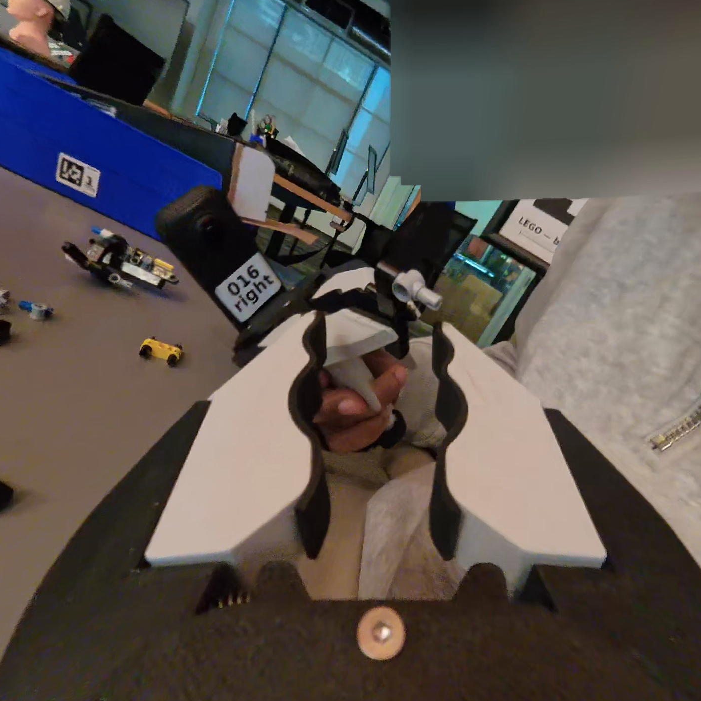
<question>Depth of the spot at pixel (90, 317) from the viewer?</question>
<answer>About 289 mm</answer>
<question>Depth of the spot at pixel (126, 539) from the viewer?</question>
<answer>About 68 mm</answer>
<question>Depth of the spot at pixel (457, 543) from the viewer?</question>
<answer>About 71 mm</answer>
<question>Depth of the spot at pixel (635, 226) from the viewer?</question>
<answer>About 219 mm</answer>
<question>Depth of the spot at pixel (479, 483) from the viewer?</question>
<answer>About 72 mm</answer>
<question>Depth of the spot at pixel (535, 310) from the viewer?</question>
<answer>About 289 mm</answer>
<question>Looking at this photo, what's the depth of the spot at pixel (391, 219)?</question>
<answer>About 4878 mm</answer>
